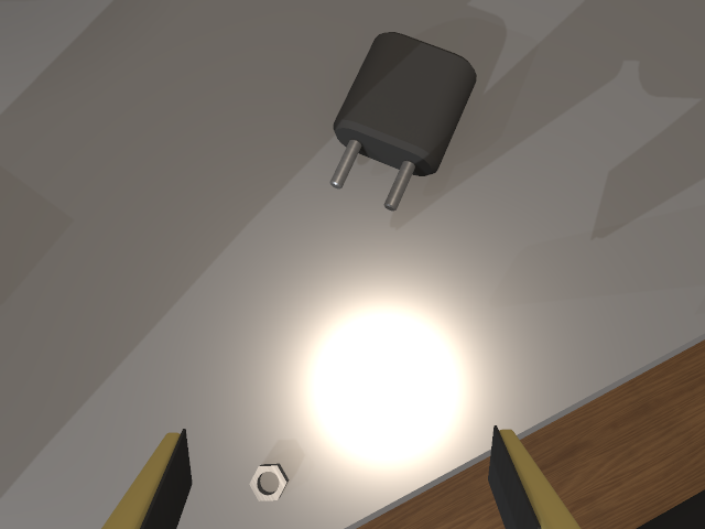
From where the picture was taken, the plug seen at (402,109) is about 17.0 centimetres away.
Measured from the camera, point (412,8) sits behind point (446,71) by 2.8 centimetres.
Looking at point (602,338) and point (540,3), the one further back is point (540,3).
